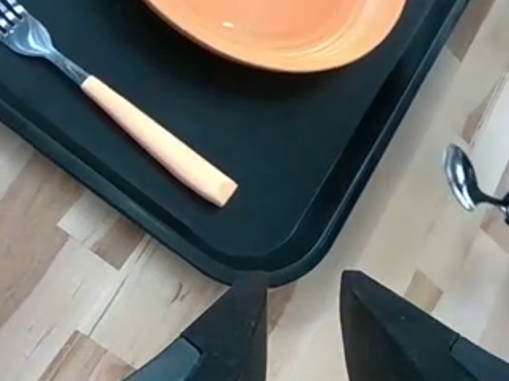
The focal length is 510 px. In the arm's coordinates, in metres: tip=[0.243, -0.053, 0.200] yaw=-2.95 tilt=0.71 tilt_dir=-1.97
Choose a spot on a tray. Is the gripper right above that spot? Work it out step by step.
Tray: pixel (293, 131)
Where the gripper would land: (124, 316)
Offset right in the picture ≈ 0.110 m
Offset up in the picture ≈ 0.130 m
Picture right, in the arm's axes = (cos(yaw), sin(yaw)) = (cos(-2.95), sin(-2.95)) = (-0.982, -0.190)
Picture up, in the arm's axes = (-sin(yaw), cos(yaw)) = (0.190, -0.982)
Move = offset right × picture right + offset up × picture up = 0.110 × (-0.982, -0.190) + 0.130 × (0.190, -0.982) = (-0.083, -0.149) m
Goal = tip + move = (0.243, -0.053) + (-0.083, -0.149) = (0.160, -0.202) m
Distance to move = √((-0.083)² + (-0.149)²) = 0.171 m
Lined up (within 0.02 m)? 0.171 ≥ 0.02, so no
